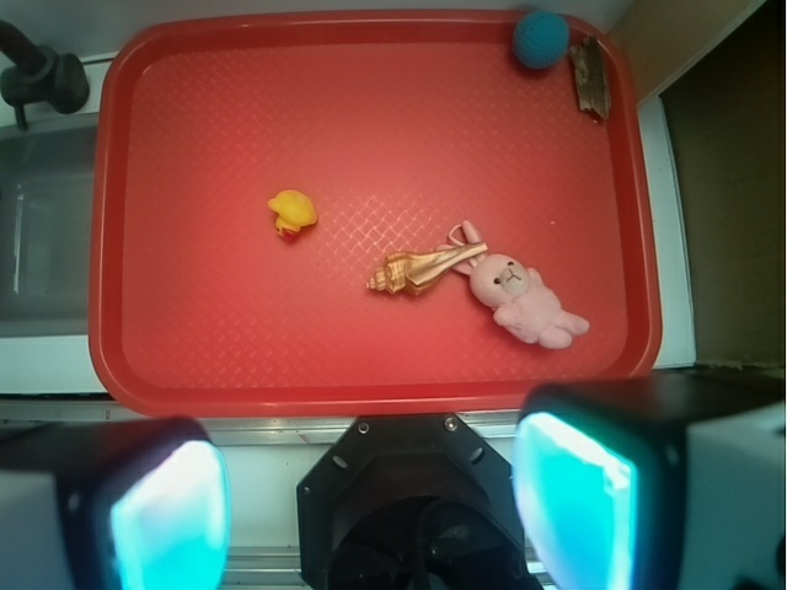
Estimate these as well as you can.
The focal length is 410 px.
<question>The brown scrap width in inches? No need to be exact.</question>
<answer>That'd be about 1 inch.</answer>
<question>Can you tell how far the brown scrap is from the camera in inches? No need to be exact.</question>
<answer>11 inches.</answer>
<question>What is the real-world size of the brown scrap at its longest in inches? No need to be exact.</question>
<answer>Best guess, 2 inches.</answer>
